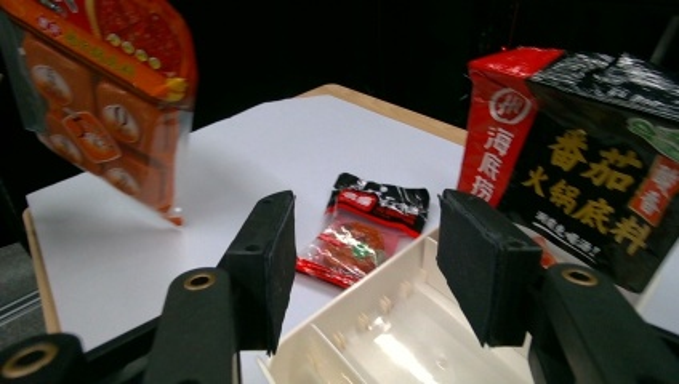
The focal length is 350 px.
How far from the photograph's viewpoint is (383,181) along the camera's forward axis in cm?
45.4

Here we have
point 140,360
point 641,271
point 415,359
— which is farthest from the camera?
point 415,359

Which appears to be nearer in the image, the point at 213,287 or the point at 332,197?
the point at 213,287

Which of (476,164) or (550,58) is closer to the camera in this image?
(550,58)

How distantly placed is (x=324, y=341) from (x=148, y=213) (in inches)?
12.30

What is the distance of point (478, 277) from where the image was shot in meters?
0.080

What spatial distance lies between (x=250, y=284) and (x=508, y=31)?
2.224 metres

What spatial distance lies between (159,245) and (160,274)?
4.5cm

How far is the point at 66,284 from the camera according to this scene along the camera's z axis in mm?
353

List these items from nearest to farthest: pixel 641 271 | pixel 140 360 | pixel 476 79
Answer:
pixel 140 360 → pixel 641 271 → pixel 476 79

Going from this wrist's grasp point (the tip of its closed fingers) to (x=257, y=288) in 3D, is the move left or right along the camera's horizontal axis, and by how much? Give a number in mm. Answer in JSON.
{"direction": "left", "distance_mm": 25}

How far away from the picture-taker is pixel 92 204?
45.7 centimetres

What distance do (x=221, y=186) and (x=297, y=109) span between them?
24.2cm

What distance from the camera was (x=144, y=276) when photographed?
355 mm

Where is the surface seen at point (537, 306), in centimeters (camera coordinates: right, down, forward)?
(4.0, 2.3, 7.0)

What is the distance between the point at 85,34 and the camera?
279 millimetres

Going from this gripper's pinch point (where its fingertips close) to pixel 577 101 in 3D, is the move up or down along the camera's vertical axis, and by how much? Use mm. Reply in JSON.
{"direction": "up", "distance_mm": 54}

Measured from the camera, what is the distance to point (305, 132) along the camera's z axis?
1.891 feet

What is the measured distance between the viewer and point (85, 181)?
497mm

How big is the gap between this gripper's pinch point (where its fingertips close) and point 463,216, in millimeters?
34

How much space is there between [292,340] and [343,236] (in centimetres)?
13.2

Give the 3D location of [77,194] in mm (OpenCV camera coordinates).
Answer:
(-358, 3, 473)

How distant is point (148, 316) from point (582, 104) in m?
0.368

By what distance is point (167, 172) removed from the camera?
13.37 inches

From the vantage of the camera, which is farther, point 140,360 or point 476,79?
point 476,79

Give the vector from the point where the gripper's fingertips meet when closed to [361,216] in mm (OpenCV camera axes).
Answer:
(15, 20, 265)

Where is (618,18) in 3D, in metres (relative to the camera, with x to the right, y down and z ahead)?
(1.230, -0.763, 1.519)
